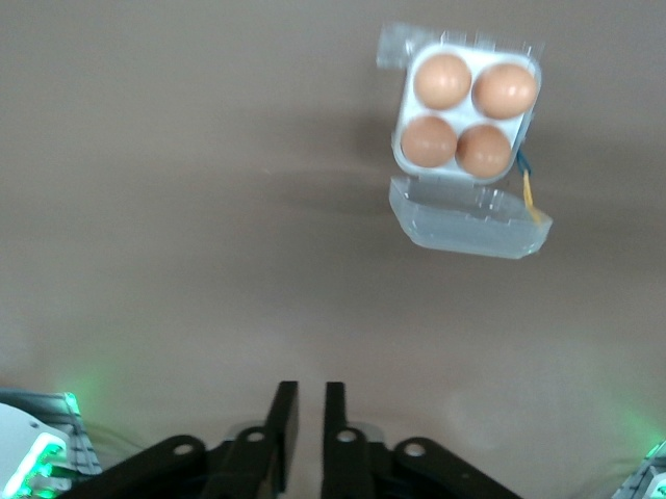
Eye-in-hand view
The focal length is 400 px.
- farther item, the spot at (272, 307) vs the box: The spot at (272, 307)
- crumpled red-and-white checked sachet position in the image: Not in this picture
- lid (x, y): (468, 222)
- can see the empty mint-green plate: False
